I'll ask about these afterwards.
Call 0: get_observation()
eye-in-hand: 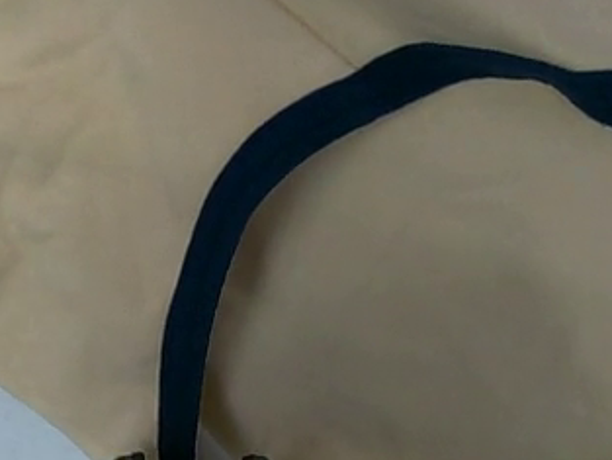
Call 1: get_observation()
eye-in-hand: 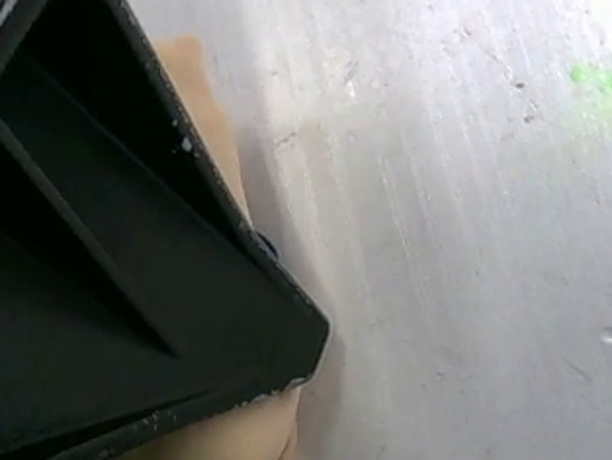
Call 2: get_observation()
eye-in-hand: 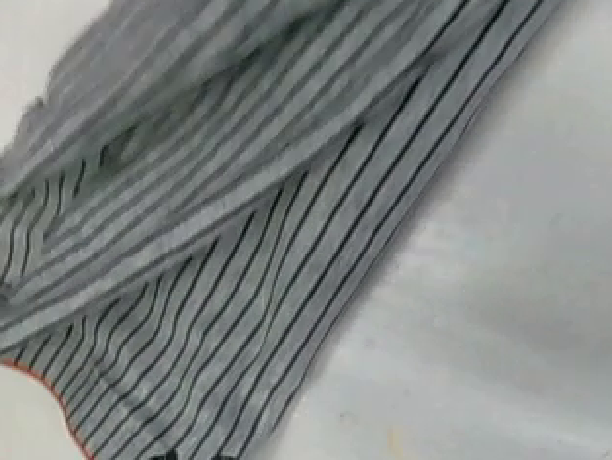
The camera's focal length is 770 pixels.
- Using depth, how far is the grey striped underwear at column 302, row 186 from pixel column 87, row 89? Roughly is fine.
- 0.08 metres
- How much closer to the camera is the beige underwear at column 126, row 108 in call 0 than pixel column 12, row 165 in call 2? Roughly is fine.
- 0.13 metres
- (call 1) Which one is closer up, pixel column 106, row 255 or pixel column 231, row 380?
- pixel column 106, row 255
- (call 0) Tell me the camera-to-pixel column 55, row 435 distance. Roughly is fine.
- 0.17 metres
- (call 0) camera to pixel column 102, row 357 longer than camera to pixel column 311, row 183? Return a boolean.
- true
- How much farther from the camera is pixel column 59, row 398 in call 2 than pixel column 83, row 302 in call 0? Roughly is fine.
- 0.13 metres
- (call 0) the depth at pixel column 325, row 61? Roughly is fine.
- 0.12 metres
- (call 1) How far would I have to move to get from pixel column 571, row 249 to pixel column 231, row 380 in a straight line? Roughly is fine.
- 0.06 metres
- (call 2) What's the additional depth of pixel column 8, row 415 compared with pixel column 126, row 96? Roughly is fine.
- 0.07 metres
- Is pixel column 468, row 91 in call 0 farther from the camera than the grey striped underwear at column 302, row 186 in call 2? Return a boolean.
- false
